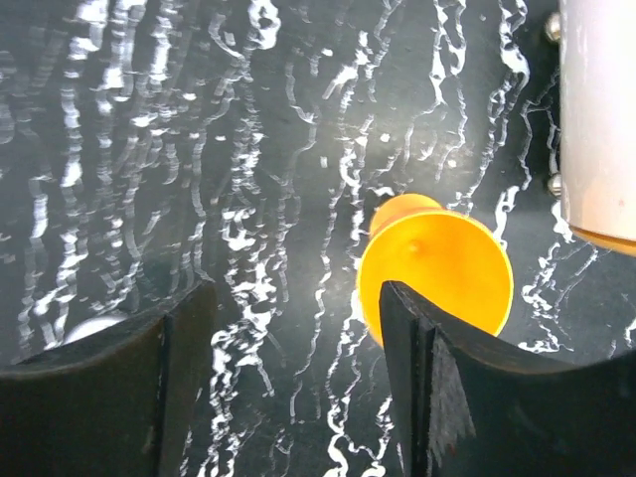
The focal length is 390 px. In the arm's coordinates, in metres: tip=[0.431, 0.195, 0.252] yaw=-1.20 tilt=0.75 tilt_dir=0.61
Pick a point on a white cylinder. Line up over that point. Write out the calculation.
White cylinder: at (597, 29)
Where the gripper would land: (354, 222)
Offset right in the image ≈ 0.135 m
Offset up in the image ≈ 0.117 m
Image right, in the arm's axes = (cos(yaw), sin(yaw)) = (cos(-1.20), sin(-1.20)) = (0.362, -0.932)
Image up, in the arm's axes = (-sin(yaw), cos(yaw)) = (0.932, 0.362)
Move = offset right × image right + offset up × image up = 0.135 × (0.362, -0.932) + 0.117 × (0.932, 0.362) = (0.158, -0.083) m
Goal = tip + move = (0.431, 0.195) + (0.158, -0.083) = (0.589, 0.112) m
Length of the move = √(0.158² + (-0.083)²) = 0.178 m
Lined up to begin with (within 0.02 m)? 0.178 ≥ 0.02, so no
